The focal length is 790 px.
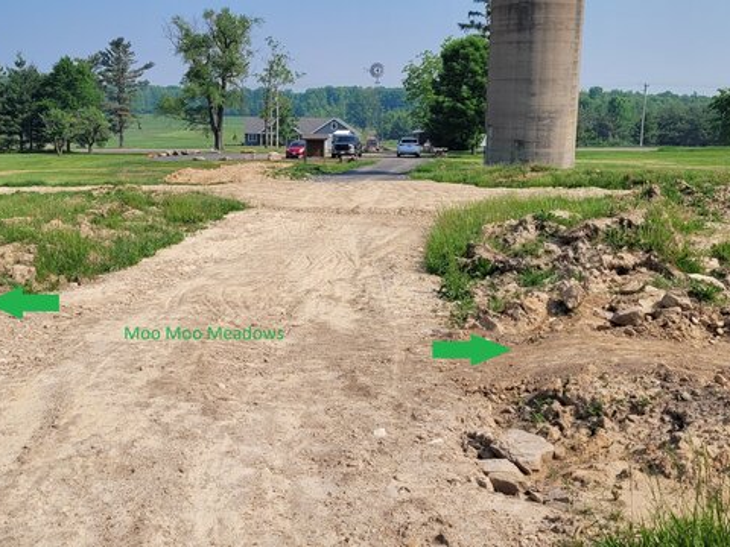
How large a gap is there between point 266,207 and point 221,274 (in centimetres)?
923

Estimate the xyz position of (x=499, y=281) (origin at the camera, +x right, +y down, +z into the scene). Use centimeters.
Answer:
(185, 12, 1108)

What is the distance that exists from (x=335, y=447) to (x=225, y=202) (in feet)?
50.3

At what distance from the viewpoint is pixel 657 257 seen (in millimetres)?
11770

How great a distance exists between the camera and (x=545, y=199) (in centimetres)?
1849

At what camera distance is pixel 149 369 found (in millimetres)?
7526

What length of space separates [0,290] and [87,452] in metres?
5.78

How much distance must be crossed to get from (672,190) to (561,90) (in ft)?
43.4

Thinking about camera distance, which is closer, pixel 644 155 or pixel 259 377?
pixel 259 377

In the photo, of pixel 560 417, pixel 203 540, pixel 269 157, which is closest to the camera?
pixel 203 540

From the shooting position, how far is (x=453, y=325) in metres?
9.35

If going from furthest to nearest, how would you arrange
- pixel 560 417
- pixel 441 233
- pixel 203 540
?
pixel 441 233 > pixel 560 417 > pixel 203 540

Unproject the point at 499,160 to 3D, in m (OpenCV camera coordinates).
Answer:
(5.79, -4.92, 34.70)

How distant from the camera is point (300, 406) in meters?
6.70

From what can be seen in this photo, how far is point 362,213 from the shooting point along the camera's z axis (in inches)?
805

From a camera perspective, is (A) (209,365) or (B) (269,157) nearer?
(A) (209,365)

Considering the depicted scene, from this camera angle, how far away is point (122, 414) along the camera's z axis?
250 inches

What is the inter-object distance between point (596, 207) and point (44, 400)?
12.6 meters

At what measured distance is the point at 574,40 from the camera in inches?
1301

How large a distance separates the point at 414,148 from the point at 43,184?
3598 centimetres

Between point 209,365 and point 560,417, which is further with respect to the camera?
point 209,365

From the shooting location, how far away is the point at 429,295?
11019 millimetres

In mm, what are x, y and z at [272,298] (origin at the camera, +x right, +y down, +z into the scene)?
(-1279, 347, 10806)
